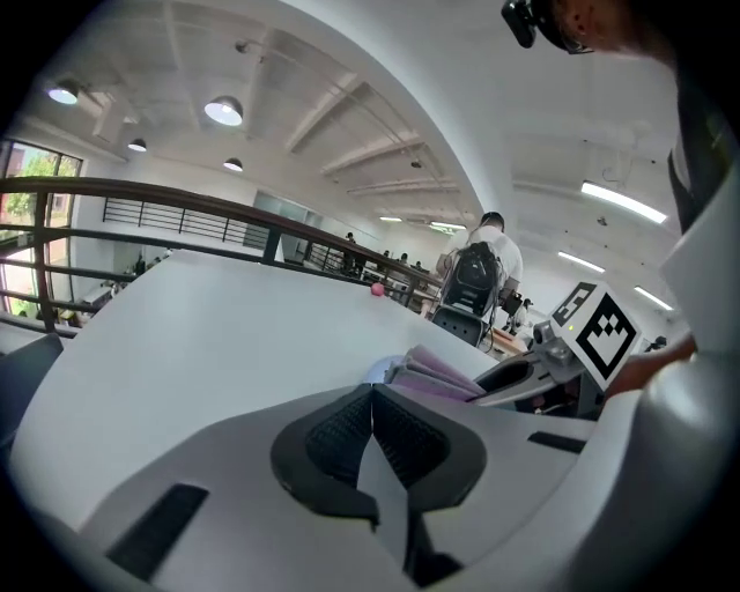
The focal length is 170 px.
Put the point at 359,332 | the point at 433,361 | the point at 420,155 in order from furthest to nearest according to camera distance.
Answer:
the point at 420,155, the point at 359,332, the point at 433,361

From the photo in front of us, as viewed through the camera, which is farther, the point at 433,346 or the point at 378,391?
the point at 433,346

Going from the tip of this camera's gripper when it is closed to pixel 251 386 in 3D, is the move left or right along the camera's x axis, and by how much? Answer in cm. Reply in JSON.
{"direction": "left", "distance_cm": 14.7}

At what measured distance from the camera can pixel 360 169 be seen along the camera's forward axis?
4572 mm

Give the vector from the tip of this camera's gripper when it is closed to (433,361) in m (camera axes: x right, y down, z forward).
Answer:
(0.067, 0.022, 0.081)

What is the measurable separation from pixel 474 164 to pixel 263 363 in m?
2.51

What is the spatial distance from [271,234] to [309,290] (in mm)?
419

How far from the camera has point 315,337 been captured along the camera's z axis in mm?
341

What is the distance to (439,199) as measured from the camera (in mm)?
4366

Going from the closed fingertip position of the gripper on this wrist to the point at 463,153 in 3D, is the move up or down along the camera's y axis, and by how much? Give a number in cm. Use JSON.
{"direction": "up", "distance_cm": 151.7}

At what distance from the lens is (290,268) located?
0.88m

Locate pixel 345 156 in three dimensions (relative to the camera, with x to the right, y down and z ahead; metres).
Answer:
(-0.700, -4.072, 4.236)

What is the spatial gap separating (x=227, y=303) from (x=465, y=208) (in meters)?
5.25

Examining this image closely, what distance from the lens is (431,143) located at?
125.3 centimetres

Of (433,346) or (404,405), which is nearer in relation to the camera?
(404,405)

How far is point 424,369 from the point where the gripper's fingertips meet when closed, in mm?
91

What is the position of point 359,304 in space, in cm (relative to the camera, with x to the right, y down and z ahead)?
(-4.1, 3.1, 68.3)

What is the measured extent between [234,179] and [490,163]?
647.3 cm

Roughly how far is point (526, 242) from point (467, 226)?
183.9 centimetres

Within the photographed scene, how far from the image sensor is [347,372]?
272 millimetres

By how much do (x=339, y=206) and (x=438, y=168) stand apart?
13.536 feet

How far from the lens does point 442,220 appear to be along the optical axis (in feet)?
16.65

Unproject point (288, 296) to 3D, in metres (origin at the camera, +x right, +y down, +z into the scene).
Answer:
(-0.240, -0.001, 0.492)

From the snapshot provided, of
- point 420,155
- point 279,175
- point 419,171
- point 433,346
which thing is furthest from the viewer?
point 279,175

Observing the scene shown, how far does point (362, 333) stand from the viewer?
1.436ft

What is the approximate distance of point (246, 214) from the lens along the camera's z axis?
2.162 feet

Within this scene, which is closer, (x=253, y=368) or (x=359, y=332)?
(x=253, y=368)
